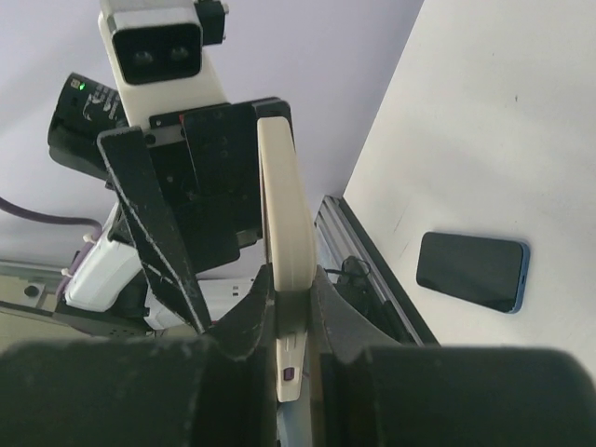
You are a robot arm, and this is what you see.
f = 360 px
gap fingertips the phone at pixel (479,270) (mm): 303
